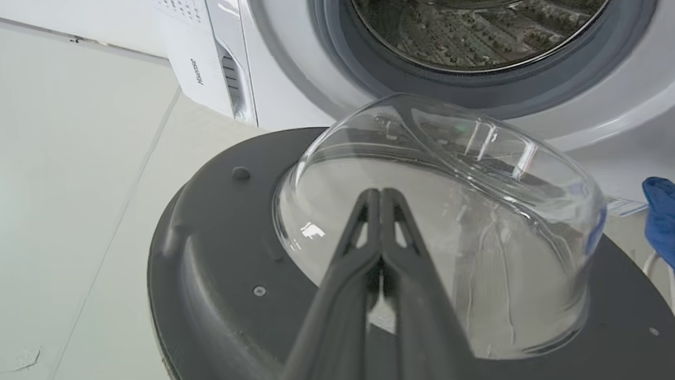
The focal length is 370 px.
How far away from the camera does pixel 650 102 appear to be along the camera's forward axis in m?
0.399

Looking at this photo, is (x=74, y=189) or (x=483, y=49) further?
(x=74, y=189)

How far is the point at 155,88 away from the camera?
153.6 cm

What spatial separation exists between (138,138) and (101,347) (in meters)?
0.715

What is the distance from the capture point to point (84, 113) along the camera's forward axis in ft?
4.818

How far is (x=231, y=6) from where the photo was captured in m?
0.417

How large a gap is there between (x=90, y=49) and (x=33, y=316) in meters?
1.072

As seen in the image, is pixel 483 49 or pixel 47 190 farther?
pixel 47 190

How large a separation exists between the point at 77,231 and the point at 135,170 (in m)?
0.264

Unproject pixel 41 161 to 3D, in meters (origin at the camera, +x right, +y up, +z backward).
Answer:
(-1.040, 0.102, -1.380)

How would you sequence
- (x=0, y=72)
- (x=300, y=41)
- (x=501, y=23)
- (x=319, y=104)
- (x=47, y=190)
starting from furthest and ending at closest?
(x=0, y=72), (x=47, y=190), (x=501, y=23), (x=319, y=104), (x=300, y=41)

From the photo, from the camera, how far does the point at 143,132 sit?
1.445 metres

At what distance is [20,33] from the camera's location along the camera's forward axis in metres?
1.629

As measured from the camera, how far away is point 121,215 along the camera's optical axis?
4.327 feet

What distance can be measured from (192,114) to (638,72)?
55.79 inches

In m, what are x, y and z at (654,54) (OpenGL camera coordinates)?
(0.329, 0.141, -0.344)

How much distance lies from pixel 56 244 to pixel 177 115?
22.92 inches

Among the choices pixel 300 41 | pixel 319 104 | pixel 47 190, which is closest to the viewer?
pixel 300 41

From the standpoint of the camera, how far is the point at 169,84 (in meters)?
1.537

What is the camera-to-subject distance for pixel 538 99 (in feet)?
1.501

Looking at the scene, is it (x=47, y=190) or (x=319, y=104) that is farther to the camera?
(x=47, y=190)

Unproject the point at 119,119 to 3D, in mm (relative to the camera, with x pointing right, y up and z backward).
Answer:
(-818, 266, -1464)

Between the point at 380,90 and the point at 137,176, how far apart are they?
1160 millimetres
